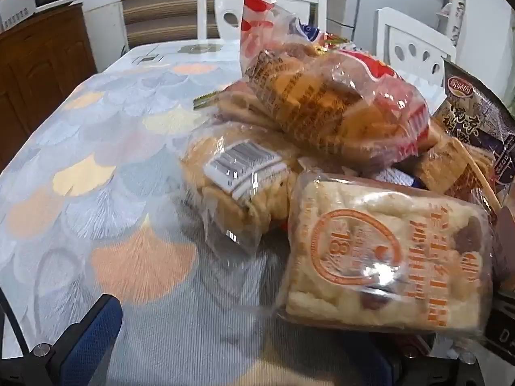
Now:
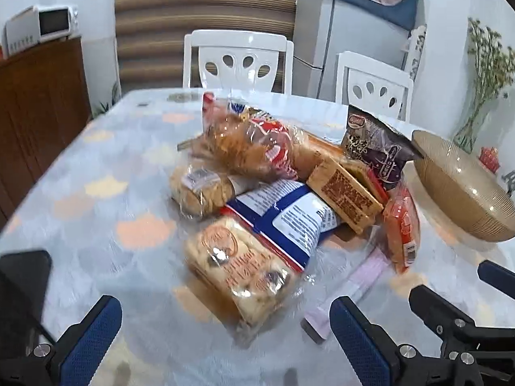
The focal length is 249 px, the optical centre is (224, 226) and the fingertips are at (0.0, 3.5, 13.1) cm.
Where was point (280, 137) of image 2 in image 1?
[405, 89]
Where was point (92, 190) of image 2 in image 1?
[62, 184]
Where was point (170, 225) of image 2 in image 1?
[186, 254]
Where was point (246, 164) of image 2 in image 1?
[343, 135]
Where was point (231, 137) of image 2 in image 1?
[307, 79]
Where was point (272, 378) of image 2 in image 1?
out of view
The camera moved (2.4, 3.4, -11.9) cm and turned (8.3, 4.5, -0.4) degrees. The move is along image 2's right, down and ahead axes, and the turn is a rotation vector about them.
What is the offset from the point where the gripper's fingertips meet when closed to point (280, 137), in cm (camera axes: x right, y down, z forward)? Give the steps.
Same point in image 1: (405, 89)
Lens distortion: too large to triangulate
Estimated depth ≈ 21.5 cm
Right of the camera ≈ 5.2 cm
Down from the camera ≈ -8.2 cm
Offset = (right, down, depth) − fingertips = (5.2, -8.2, 21.5) − (0.0, 3.5, 13.1) = (5.2, -11.7, 8.4) cm
Between the fingers? no
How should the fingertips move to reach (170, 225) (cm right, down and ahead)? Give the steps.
Same point in image 1: (186, 254)
Lens distortion: small
Without the rotation = (186, 254) rotated by (-8.3, -4.5, 0.4) degrees = (164, 292)
Shift in y = 292 − 225 = 67 px
Pixels from centre = 292 − 226 = 66 px
Depth = (focal length × move down − pixels from centre × move ahead) / shift = (249 × 3.4 − 66 × (-11.9)) / 67 = (846.6 − (-785.4)) / 67 = 1632 / 67 = 24.4 cm
Right of the camera = (x − centre x) × depth / focal length = (170 − 224) × 24.4 / 249 = -5.3 cm
Down from the camera = (y − centre y) × depth / focal length = (225 − 226) × 24.4 / 249 = -0.1 cm
Offset = (right, down, depth) − fingertips = (-5.3, -0.1, 24.4) − (0.0, 3.5, 13.1) = (-5.3, -3.6, 11.3) cm
Between the fingers? no
